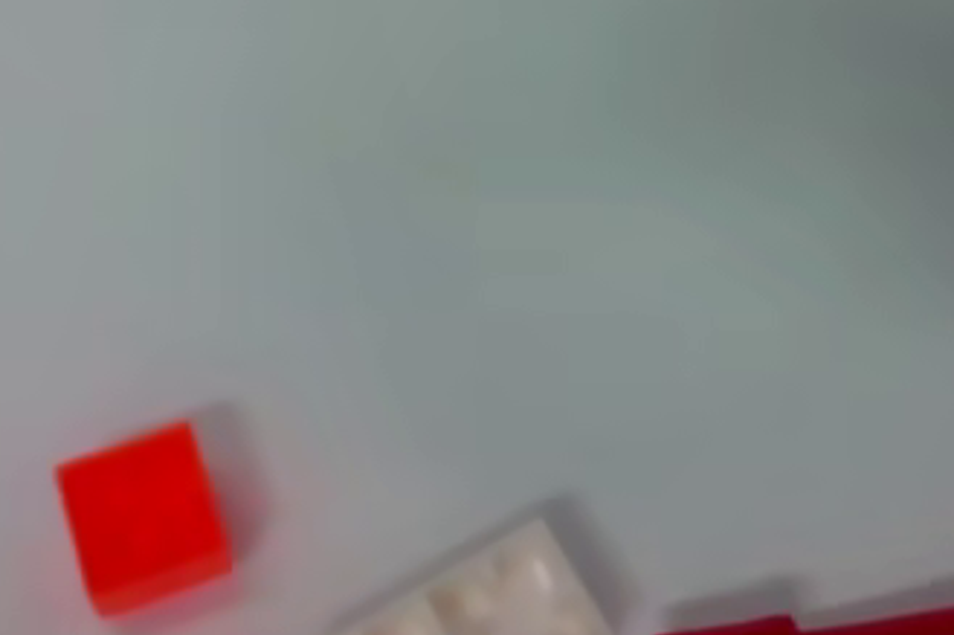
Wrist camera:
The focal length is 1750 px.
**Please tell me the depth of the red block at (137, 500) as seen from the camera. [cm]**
Estimated at 19.6 centimetres.

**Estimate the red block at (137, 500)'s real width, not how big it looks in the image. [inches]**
0.6 inches

